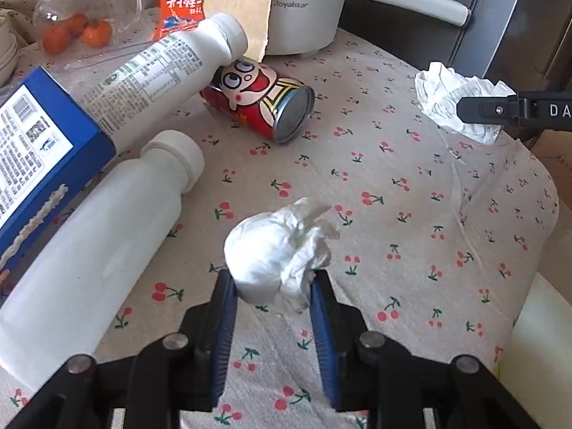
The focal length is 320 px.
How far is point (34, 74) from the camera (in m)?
0.150
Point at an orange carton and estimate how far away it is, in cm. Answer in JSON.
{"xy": [178, 7], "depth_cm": 28.2}
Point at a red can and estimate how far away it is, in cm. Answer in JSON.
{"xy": [264, 100], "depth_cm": 21.9}
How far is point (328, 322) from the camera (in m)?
0.085
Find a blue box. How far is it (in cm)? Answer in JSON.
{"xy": [3, 189], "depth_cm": 11.9}
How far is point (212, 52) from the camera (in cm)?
19.8
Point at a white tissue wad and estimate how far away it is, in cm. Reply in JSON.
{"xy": [280, 251], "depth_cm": 10.4}
